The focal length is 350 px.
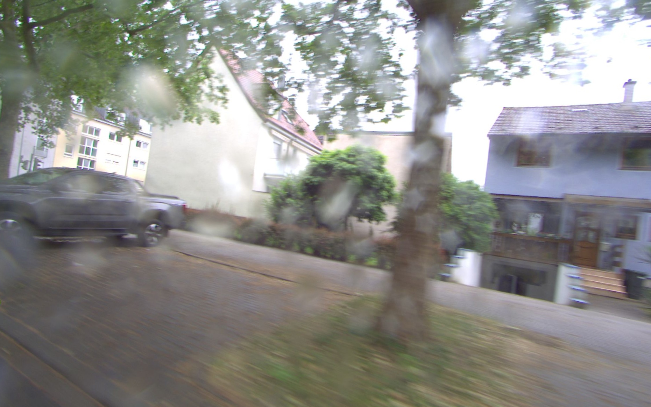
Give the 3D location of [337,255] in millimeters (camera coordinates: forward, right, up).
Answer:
(11807, 423, -1719)

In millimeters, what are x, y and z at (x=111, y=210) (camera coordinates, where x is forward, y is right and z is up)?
(8452, -5258, -171)

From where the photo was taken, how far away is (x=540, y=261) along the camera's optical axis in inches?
544

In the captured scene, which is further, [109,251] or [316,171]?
[316,171]

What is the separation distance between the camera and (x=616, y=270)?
42.7 feet

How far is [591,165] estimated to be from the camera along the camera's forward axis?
13.8 meters

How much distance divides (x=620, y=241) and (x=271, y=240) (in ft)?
43.2

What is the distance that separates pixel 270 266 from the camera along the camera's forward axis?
8.73 meters

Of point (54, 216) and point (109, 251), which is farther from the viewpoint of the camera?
point (109, 251)

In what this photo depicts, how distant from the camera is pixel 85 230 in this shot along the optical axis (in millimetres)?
7963

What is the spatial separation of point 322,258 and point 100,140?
4465 cm

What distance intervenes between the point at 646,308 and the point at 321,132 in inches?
411

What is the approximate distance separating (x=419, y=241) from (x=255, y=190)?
19.1 meters

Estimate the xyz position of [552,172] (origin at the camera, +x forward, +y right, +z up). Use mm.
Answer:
(14447, 9430, 1251)

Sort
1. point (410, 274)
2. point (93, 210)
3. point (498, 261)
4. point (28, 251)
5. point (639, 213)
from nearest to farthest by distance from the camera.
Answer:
point (410, 274)
point (28, 251)
point (93, 210)
point (639, 213)
point (498, 261)

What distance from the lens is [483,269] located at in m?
16.8

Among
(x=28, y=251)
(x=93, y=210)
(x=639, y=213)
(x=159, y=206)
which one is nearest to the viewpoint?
(x=28, y=251)

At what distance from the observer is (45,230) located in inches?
284

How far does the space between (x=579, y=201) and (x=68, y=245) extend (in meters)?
16.1

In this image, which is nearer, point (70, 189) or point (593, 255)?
point (70, 189)

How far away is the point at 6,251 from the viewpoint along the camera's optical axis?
260 inches

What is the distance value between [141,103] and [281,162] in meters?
10.3

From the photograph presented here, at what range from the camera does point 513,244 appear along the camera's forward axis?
48.0 ft
